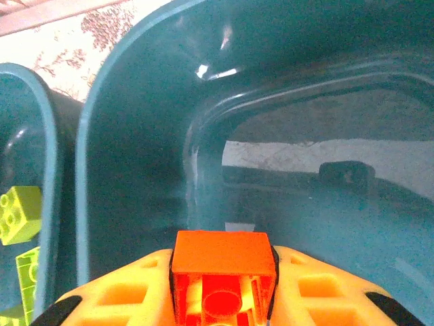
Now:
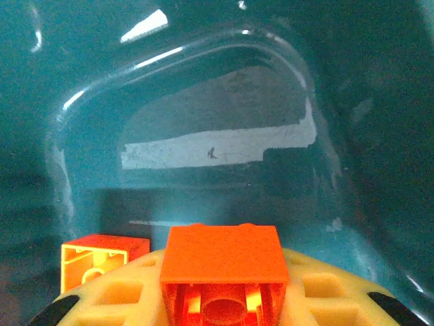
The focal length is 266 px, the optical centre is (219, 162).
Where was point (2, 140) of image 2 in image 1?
[163, 140]
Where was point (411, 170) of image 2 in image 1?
out of view
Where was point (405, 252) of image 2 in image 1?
out of view
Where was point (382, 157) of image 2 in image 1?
out of view
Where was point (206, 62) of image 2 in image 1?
[342, 87]
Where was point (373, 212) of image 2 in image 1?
out of view
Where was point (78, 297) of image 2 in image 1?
on the gripper
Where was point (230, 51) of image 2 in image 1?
[370, 78]
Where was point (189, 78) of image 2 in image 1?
[323, 100]
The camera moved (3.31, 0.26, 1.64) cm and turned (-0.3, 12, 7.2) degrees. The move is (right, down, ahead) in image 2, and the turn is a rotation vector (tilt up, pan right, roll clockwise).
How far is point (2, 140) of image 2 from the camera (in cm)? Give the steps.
Same point in image 1: (163, 140)
Lens distortion: small
Corrected for the turn = (163, 140) rotated by (0.3, -12, -7.2) degrees = (99, 148)
Shift in x = 99 - 2 = 97 px
Pixels from centre = 99 - 219 = -120 px
Depth = (focal length × move right - pixels from centre × move ahead) / shift = (266 × 3.31 - (-120) × 1.64) / 97 = (880.46 - (-196.8)) / 97 = 1077.26 / 97 = 11.1 cm
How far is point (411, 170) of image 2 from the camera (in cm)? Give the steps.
Same point in image 1: out of view, so can't triangulate
Estimated depth ≈ 7.8 cm
